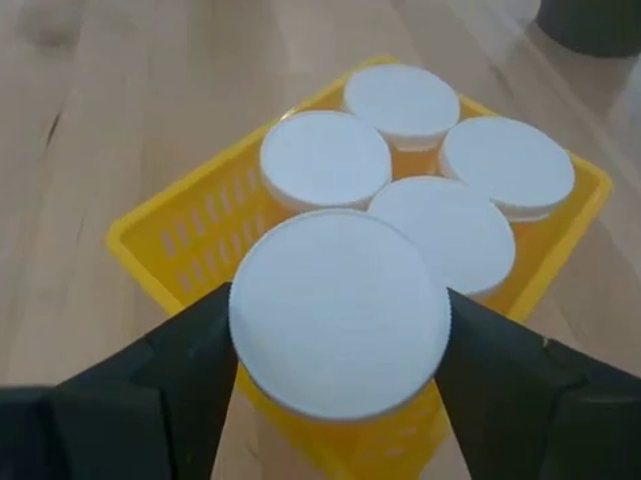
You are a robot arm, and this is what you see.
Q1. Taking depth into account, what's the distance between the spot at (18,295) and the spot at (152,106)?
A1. 5.3 in.

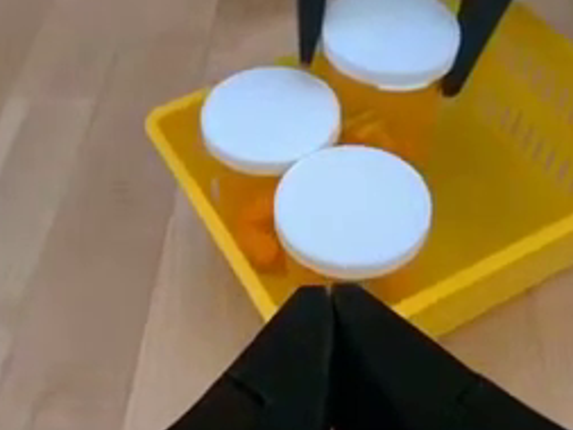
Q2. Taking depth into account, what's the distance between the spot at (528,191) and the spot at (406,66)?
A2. 3.9 in.

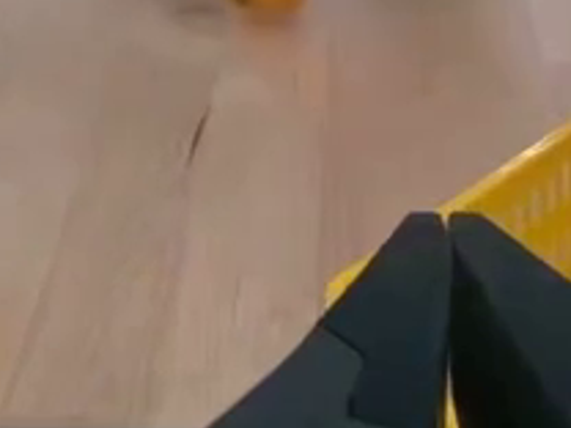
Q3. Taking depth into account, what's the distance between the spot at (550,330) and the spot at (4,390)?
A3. 9.8 in.

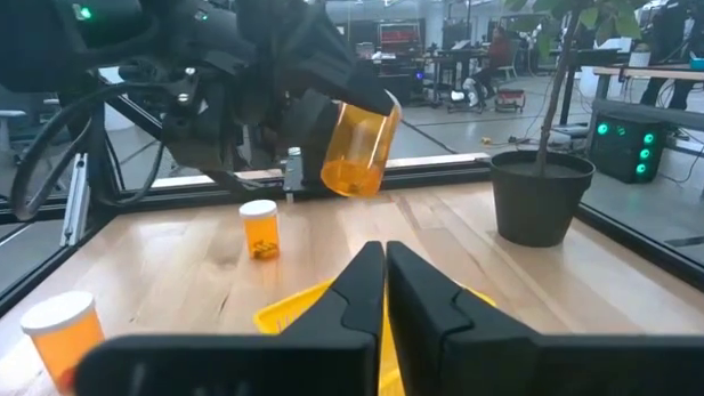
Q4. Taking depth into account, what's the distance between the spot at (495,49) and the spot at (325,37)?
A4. 203.2 in.

